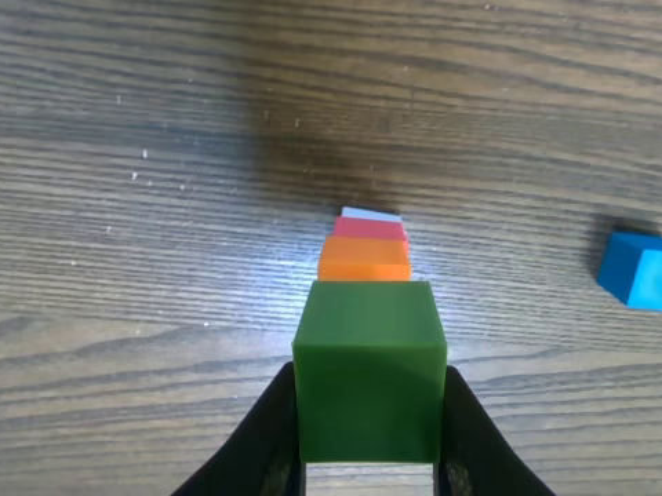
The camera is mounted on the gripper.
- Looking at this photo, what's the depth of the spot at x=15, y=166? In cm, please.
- 20.4 cm
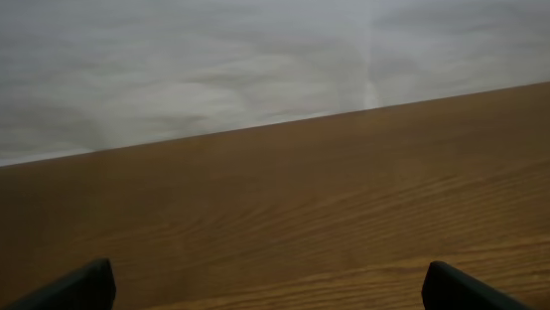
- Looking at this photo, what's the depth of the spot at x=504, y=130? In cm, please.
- 52.7 cm
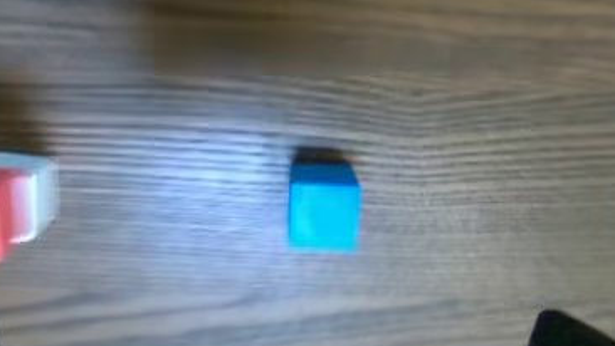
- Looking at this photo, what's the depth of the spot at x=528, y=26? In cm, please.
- 22.0 cm
